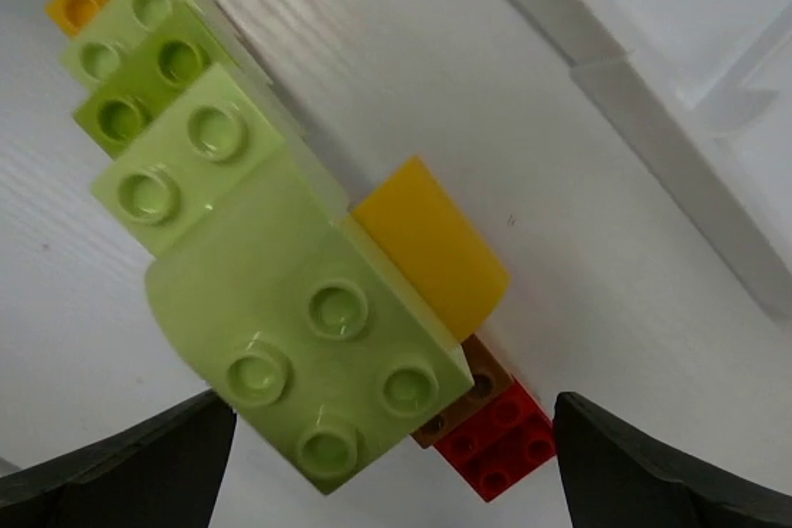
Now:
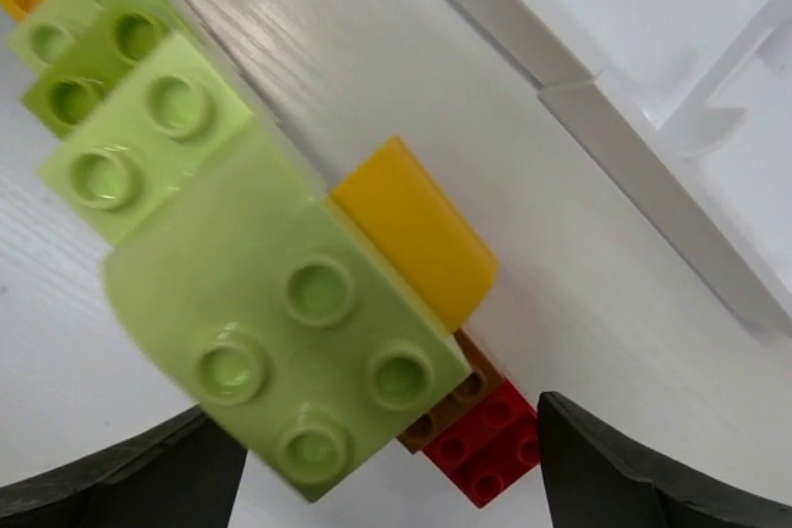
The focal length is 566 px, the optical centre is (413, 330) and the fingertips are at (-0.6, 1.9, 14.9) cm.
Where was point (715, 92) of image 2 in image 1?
[750, 74]
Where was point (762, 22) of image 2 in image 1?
out of view
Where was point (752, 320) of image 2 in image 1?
[774, 306]
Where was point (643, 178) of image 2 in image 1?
[673, 158]
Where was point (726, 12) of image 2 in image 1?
out of view
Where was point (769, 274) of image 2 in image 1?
out of view
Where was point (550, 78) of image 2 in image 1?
[583, 55]
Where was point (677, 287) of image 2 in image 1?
[702, 271]
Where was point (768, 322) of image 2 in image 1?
[791, 308]
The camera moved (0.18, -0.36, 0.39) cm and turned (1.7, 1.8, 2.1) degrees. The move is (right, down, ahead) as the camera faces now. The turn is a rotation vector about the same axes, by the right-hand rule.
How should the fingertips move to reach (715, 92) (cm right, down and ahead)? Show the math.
In image 1: (750, 74)
Lens distortion: small
Corrected for the turn = (750, 74) rotated by (-1.7, -1.8, -2.1) degrees = (713, 87)
Disparity in y = 87 − 92 = -5 px, too small to triangulate
Depth ≈ 18.0 cm
Right of the camera ≈ 9.8 cm
Down from the camera ≈ -7.7 cm
From the fingertips = (right, down, depth) − fingertips = (9.8, -7.7, 18.0) − (-0.6, 1.9, 14.9) = (10.4, -9.6, 3.1) cm
Is that point where the fingertips would close? no
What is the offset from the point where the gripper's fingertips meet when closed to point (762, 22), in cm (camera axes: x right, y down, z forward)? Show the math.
In image 1: out of view, so can't triangulate
Depth ≈ 17.8 cm
Right of the camera ≈ 11.2 cm
Down from the camera ≈ -9.9 cm
From the fingertips = (right, down, depth) − fingertips = (11.2, -9.9, 17.8) − (-0.6, 1.9, 14.9) = (11.8, -11.8, 2.9) cm
Is that point where the fingertips would close? no
